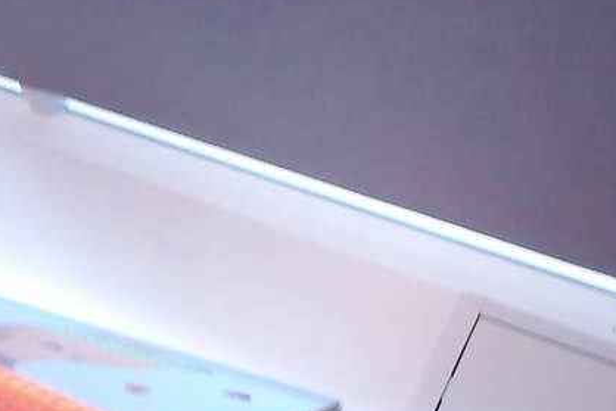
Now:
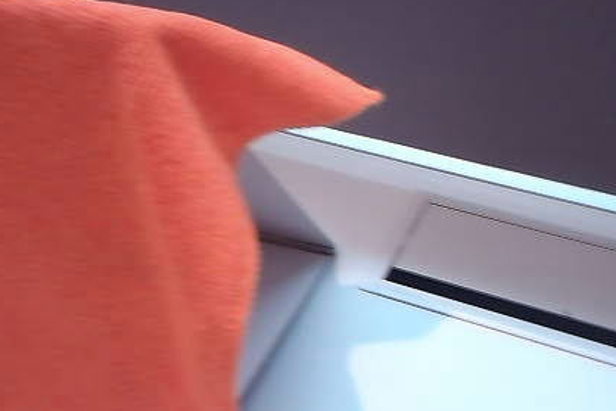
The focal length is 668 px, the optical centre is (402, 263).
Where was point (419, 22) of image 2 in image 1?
[487, 66]
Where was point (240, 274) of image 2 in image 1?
out of view
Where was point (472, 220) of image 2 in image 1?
[546, 353]
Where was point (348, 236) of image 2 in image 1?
[361, 379]
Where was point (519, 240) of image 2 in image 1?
out of view
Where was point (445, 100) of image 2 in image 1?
[518, 178]
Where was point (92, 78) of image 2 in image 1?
out of view
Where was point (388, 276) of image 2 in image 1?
out of view
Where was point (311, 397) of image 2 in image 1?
out of view
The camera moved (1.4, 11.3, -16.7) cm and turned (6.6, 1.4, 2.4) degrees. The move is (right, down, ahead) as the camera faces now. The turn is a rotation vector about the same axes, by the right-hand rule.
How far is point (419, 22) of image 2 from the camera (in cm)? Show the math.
Same point in image 1: (487, 66)
Lens distortion: small
Without the rotation = (487, 66) rotated by (-6.6, -1.4, -2.4) degrees = (462, 145)
Parallax in y = 145 − 22 = 123 px
Pixels from centre = 145 − 263 = -118 px
Depth = (focal length × move down − pixels from centre × move ahead) / parallax = (668 × 11.3 − (-118) × (-16.7)) / 123 = (7548.4 − 1970.6) / 123 = 5577.8 / 123 = 45.3 cm
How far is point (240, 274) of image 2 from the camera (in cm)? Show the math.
Same point in image 1: out of view, so can't triangulate
Estimated depth ≈ 22.2 cm
